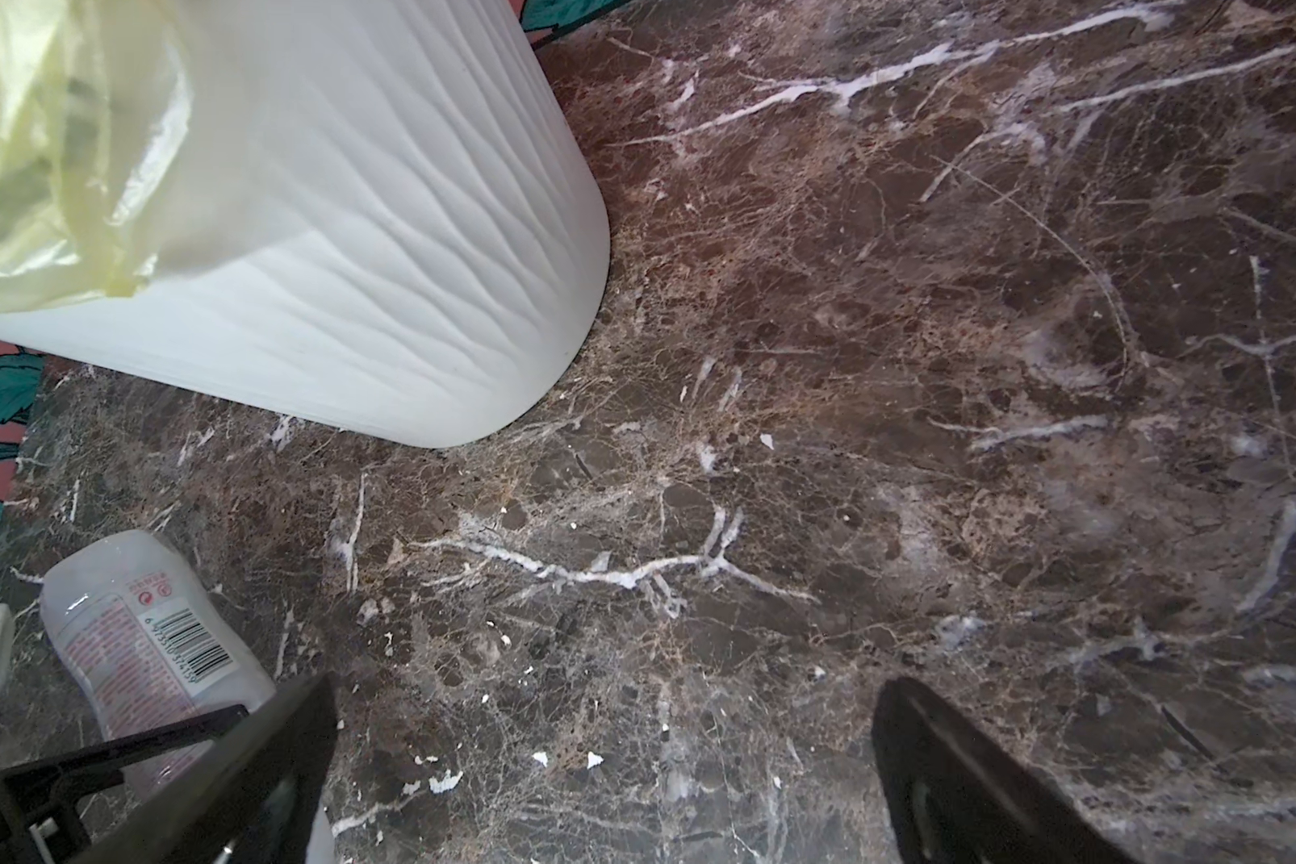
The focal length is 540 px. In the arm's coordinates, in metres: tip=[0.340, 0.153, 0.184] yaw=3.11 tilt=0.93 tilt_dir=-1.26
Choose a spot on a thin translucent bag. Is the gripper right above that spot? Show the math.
Thin translucent bag: pixel (12, 89)
Where the gripper would land: (763, 663)
Error right in the image ≈ -0.085 m
Error up in the image ≈ 0.096 m
Image right, in the arm's axes = (cos(yaw), sin(yaw)) = (cos(3.11), sin(3.11)) = (-1.000, 0.032)
Image up, in the arm's axes = (-sin(yaw), cos(yaw)) = (-0.032, -1.000)
Move = error right × image right + error up × image up = -0.085 × (-1.000, 0.032) + 0.096 × (-0.032, -1.000) = (0.082, -0.099) m
Goal = tip + move = (0.340, 0.153) + (0.082, -0.099) = (0.422, 0.054) m
Distance to move = √(0.082² + (-0.099)²) = 0.129 m
Lined up (within 0.02 m)? 0.129 ≥ 0.02, so no
